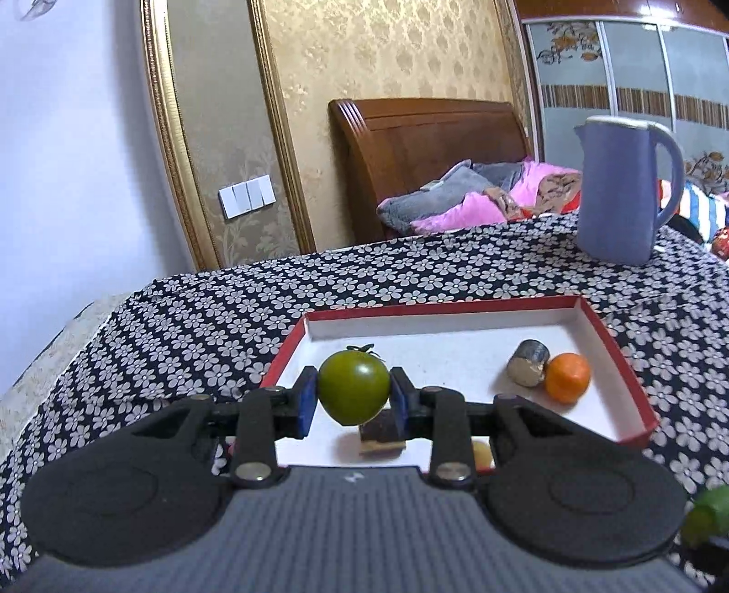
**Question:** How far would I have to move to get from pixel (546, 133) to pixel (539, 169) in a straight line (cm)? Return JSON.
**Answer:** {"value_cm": 185.8}

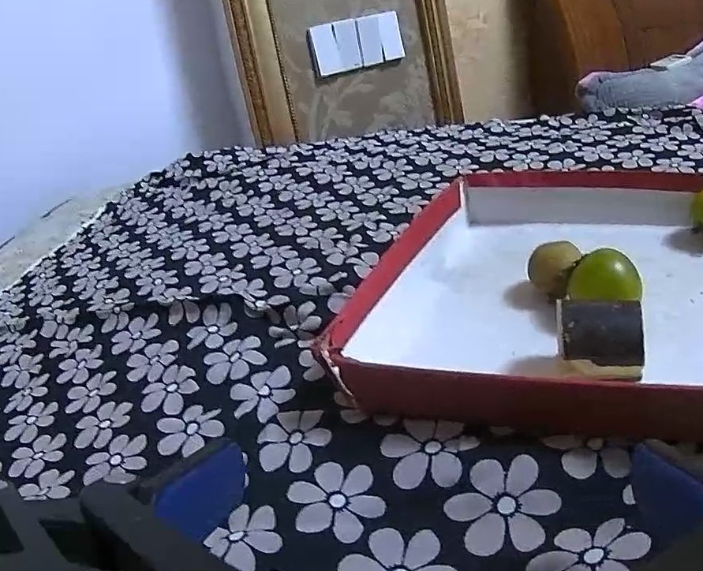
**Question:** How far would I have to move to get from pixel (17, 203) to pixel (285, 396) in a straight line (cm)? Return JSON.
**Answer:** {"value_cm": 81.5}

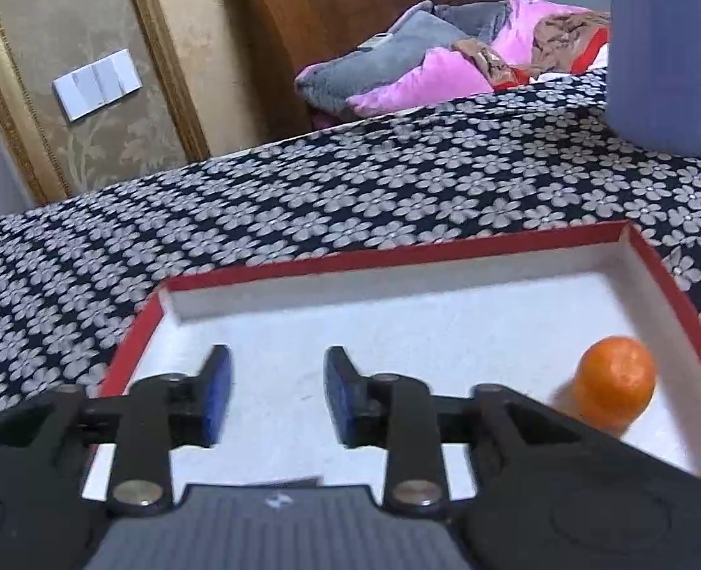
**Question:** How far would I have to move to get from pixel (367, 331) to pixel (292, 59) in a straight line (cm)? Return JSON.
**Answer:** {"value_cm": 94.3}

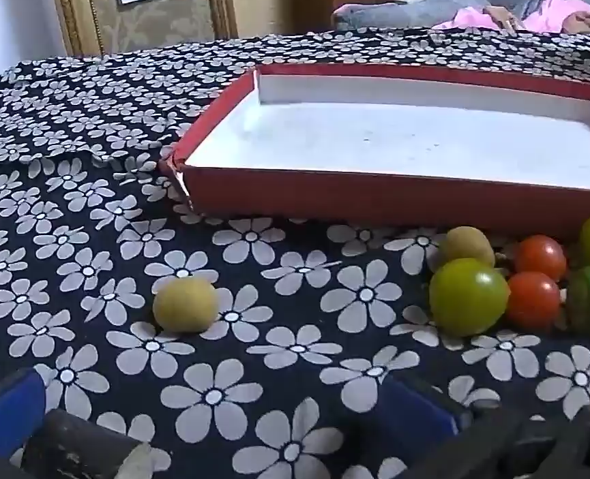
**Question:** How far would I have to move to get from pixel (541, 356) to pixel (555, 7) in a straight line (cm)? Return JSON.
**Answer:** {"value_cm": 181.3}

